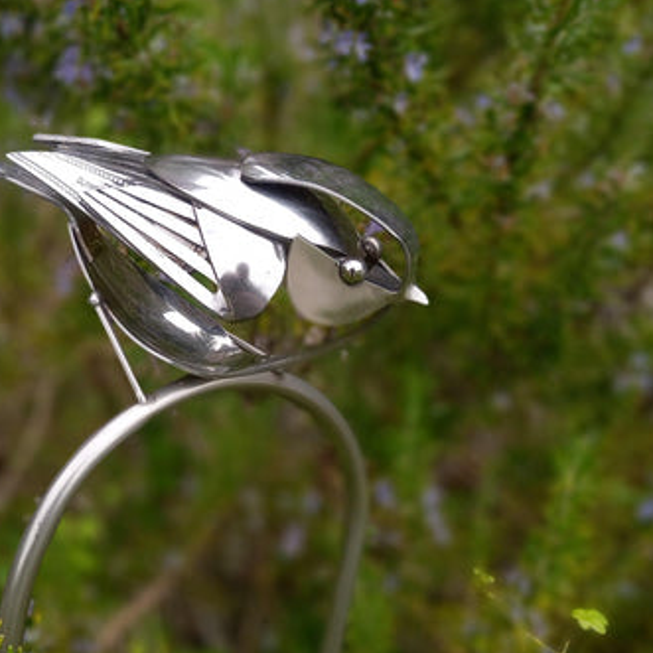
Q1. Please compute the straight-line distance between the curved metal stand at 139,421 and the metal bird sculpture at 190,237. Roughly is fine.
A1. 5cm.

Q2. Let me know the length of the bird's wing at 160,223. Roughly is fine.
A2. 8cm.

